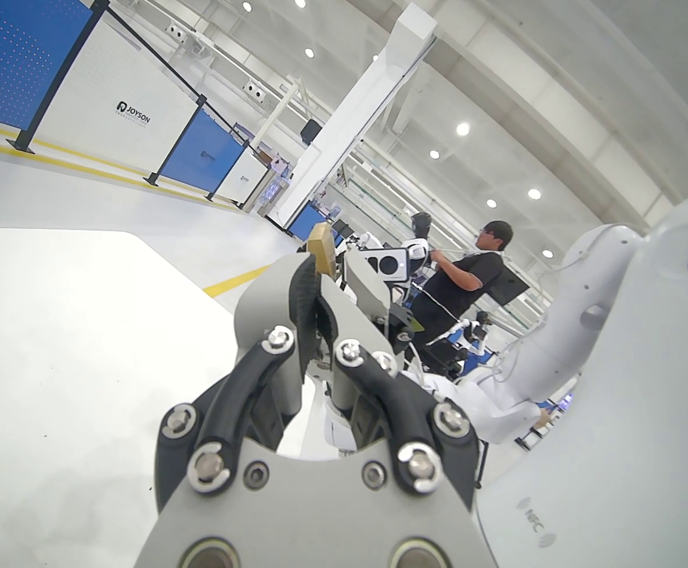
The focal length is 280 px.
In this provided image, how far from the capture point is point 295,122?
6.91 m

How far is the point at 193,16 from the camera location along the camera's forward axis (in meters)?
6.11

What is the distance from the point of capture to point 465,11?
4.92 m

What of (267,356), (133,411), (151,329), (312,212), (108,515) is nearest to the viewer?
(267,356)

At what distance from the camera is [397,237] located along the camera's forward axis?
775.3 centimetres

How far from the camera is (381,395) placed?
8.8 cm

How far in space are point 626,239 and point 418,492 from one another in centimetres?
56.6

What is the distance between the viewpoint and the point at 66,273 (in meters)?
0.39

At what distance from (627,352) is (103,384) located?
623 millimetres

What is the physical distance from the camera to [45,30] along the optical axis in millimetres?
1334

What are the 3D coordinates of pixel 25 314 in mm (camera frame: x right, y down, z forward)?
(-391, 38, 291)

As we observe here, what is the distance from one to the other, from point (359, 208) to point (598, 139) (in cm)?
523.5

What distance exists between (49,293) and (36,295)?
0.054ft

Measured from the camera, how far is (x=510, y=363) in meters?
0.58

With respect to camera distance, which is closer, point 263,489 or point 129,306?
point 263,489

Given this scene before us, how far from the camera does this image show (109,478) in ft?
0.80

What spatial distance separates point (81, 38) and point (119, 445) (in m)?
2.74

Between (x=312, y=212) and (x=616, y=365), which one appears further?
(x=312, y=212)

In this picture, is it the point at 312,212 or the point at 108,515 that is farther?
the point at 312,212

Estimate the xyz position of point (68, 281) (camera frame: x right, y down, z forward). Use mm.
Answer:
(-417, -4, 375)

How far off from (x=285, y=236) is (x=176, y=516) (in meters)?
6.93

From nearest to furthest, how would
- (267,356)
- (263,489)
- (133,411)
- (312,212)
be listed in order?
(263,489), (267,356), (133,411), (312,212)

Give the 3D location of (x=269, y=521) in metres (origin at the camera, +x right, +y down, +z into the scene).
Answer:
(-0.017, 0.054, 0.060)
